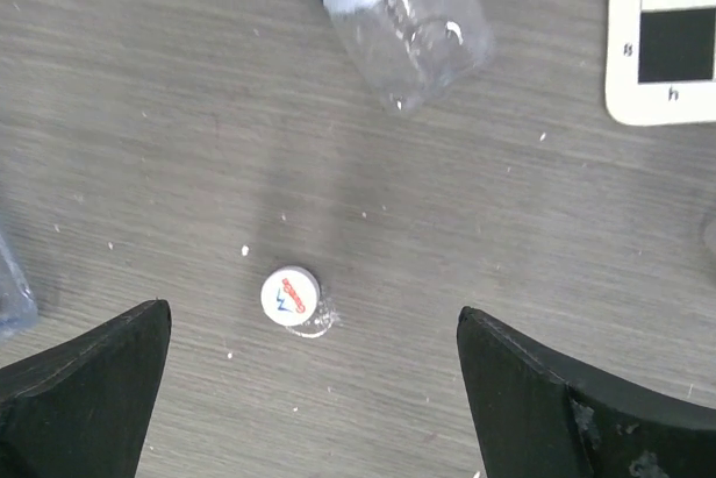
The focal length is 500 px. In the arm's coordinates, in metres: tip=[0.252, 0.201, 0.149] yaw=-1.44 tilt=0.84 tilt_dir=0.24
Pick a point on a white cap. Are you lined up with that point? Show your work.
White cap: at (290, 297)
Going straight down, the gripper lands at: (342, 280)
Error right in the image ≈ -0.027 m
Error up in the image ≈ -0.009 m
Image right, in the arm's axes = (cos(yaw), sin(yaw)) = (cos(-1.44), sin(-1.44)) = (0.130, -0.991)
Image up, in the arm's axes = (-sin(yaw), cos(yaw)) = (0.991, 0.130)
Move = error right · image right + error up · image up = -0.027 · (0.130, -0.991) + (-0.009) · (0.991, 0.130) = (-0.012, 0.026) m
Goal = tip + move = (0.252, 0.201) + (-0.012, 0.026) = (0.240, 0.227) m
Distance to move = √((-0.012)² + 0.026²) = 0.029 m
Lined up (within 0.02 m)? 0.029 ≥ 0.02, so no
